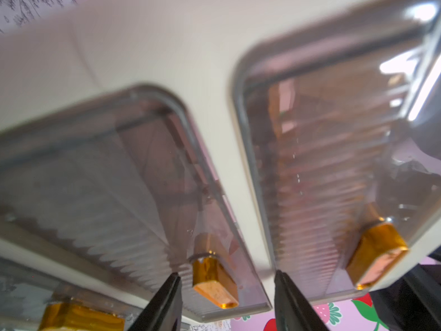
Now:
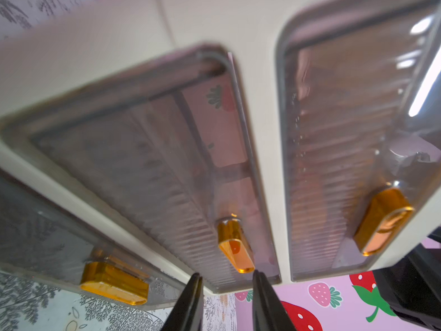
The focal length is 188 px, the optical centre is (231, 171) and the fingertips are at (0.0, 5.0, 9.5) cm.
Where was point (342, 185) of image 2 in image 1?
[329, 219]
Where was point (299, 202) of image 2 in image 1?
[283, 237]
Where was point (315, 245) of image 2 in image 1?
[306, 277]
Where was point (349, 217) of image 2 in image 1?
[340, 250]
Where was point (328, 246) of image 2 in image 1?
[320, 276]
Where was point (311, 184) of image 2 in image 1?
[295, 220]
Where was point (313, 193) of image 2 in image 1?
[298, 228]
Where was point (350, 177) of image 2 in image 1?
[338, 212]
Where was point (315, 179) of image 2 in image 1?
[298, 215]
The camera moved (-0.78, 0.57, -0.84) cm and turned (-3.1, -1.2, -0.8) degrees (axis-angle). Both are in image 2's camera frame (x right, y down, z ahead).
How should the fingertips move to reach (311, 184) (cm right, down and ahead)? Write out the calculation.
In image 1: (295, 220)
Lens distortion: small, but non-square pixels can throw off triangulation
Depth ≈ 7.8 cm
Right of the camera = (x − centre x) × depth / focal length = (311 − 231) × 7.8 / 188 = 3.3 cm
Down from the camera = (y − centre y) × depth / focal length = (184 − 171) × 7.8 / 188 = 0.5 cm
Offset = (right, down, depth) − fingertips = (3.3, 0.5, 7.8) − (0.0, 5.0, 9.5) = (3.3, -4.5, -1.7) cm
Between the fingers? no
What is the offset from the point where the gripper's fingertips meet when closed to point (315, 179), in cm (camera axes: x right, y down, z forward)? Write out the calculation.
In image 1: (298, 215)
Lens distortion: small, but non-square pixels can throw off triangulation
Depth ≈ 7.6 cm
Right of the camera = (x − centre x) × depth / focal length = (315 − 231) × 7.6 / 188 = 3.4 cm
Down from the camera = (y − centre y) × depth / focal length = (179 − 171) × 7.6 / 188 = 0.3 cm
Offset = (right, down, depth) − fingertips = (3.4, 0.3, 7.6) − (0.0, 5.0, 9.5) = (3.4, -4.7, -1.9) cm
Between the fingers? no
